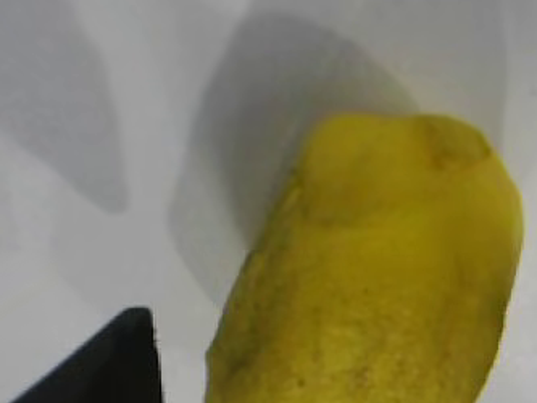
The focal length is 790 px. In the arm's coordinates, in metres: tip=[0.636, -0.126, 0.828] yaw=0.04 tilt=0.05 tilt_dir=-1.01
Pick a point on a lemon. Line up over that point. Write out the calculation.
Lemon: at (366, 308)
Where the gripper would land: (363, 360)
Offset right in the picture ≈ 0.000 m
Offset up in the picture ≈ 0.010 m
Picture right, in the arm's axes = (cos(yaw), sin(yaw)) = (cos(0.04), sin(0.04)) = (0.999, 0.040)
Picture up, in the arm's axes = (-sin(yaw), cos(yaw)) = (-0.040, 0.999)
Move = offset right × picture right + offset up × picture up = 0.000 × (0.999, 0.040) + 0.010 × (-0.040, 0.999) = (0.000, 0.010) m
New position = tip + move = (0.636, -0.126) + (0.000, 0.010) = (0.636, -0.116) m
Distance to move = √(0.000² + 0.010²) = 0.010 m
Lined up before the move (within 0.02 m)? 0.010 < 0.02, so yes
